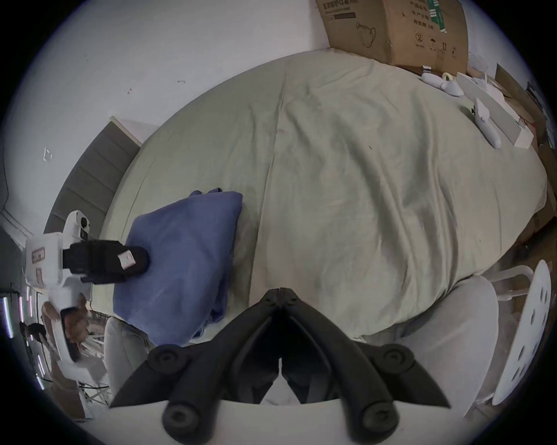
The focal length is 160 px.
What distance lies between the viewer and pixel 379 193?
0.495 feet

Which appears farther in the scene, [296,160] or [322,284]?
[296,160]

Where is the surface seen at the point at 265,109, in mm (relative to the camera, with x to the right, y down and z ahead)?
(-30, -249, 306)

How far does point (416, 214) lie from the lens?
12.8cm

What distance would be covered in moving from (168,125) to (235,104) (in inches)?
24.63

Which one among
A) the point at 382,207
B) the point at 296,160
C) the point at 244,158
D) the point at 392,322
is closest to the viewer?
the point at 392,322

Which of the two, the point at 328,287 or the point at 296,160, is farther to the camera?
the point at 296,160

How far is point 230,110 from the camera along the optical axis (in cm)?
38.0

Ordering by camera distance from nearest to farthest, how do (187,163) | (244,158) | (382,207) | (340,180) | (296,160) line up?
(382,207) → (340,180) → (296,160) → (244,158) → (187,163)

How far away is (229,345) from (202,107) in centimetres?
77.0

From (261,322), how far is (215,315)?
0.112m

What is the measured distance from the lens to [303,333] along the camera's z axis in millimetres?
63

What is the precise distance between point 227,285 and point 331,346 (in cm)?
13.9

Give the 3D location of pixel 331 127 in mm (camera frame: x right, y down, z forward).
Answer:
(80, -145, 214)

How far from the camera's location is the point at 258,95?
1.203 ft

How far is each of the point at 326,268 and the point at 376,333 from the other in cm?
8.1

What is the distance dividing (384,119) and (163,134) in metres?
0.882

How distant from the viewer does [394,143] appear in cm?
16.8

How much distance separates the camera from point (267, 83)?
1.319 ft

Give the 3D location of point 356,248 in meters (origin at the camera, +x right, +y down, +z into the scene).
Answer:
(0.072, 0.024, 0.139)

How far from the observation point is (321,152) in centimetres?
19.8

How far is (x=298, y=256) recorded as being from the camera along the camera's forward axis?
0.154 m
